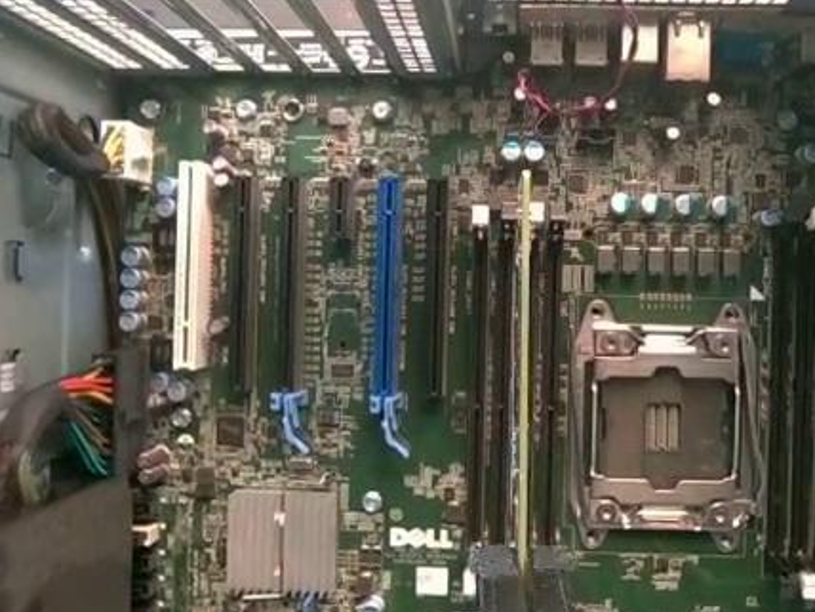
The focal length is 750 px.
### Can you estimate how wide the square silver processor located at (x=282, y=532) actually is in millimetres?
45 mm or so.

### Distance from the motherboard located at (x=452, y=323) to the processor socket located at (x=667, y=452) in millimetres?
Estimated: 105 mm.

